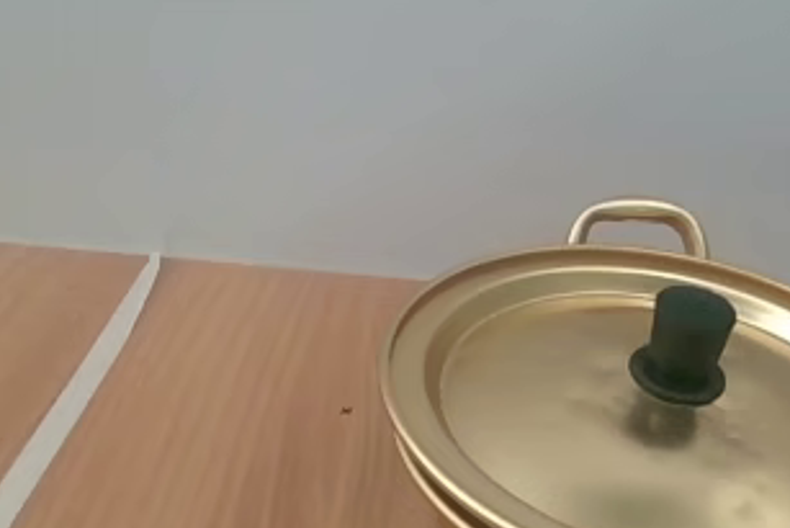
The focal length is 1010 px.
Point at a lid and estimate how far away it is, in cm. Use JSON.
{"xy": [670, 421], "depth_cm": 27.4}
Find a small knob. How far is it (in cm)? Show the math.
Pixel: (675, 367)
Edge pixels: (672, 403), (692, 286)
Size in the image = √((692 − 672)² + (403 − 286)²) = 119 px
Physical size ≈ 3.3 cm
Distance = focal length × physical size / size in the image = 1010 × 3.3 / 119 = 28.0 cm
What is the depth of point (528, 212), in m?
0.483
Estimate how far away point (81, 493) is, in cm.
34.3
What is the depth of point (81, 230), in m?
0.494
